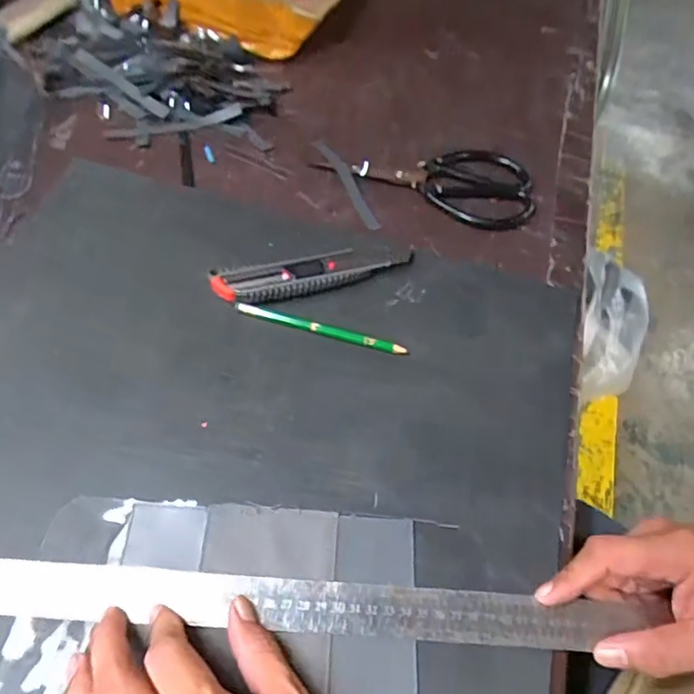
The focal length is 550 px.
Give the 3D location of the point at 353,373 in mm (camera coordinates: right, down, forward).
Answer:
(5, 20, 418)

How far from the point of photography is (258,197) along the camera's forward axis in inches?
21.09

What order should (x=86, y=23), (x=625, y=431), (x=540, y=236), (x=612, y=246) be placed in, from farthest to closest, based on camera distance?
(x=612, y=246), (x=625, y=431), (x=86, y=23), (x=540, y=236)

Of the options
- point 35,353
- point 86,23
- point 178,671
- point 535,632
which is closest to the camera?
point 178,671

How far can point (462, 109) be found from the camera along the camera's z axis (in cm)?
83.9

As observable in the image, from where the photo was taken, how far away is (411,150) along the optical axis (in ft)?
2.019

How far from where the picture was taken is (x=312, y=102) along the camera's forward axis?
0.622 meters

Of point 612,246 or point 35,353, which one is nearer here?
point 35,353

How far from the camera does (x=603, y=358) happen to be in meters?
1.196

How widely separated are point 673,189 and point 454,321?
196.6 cm

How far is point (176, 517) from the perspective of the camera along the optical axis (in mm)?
341

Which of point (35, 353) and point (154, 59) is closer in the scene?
point (35, 353)

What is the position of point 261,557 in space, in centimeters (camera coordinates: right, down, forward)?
(-5.2, 12.7, 33.3)

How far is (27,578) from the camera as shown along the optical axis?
0.318 metres

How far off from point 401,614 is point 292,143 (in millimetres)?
451

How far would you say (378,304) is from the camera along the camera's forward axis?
1.496 feet

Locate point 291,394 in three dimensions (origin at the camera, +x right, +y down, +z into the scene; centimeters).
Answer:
(-4.0, 3.4, 39.8)

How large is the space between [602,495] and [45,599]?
118.0 centimetres

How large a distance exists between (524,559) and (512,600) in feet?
0.088

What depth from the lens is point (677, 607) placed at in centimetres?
32.4

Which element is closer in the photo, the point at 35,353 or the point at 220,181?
the point at 35,353

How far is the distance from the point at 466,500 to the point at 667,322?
1.401 metres

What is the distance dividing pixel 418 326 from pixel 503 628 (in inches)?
8.78
